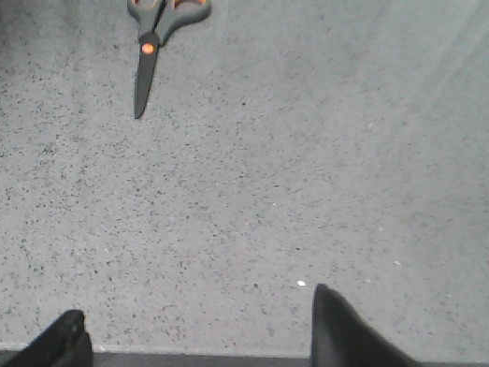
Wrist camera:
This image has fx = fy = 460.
Q1. To aim the TCP right at the scissors at 162,18, is that up or down in the image?
A1. Up

Q2. What's the lateral misalignment of the scissors at 162,18 relative to the jaws in centimeters?
A2. Left: 3.7 cm

Q3. What advance is still needed to bring the fingertips level with the scissors at 162,18 in centimeters?
A3. Roughly 37.3 cm

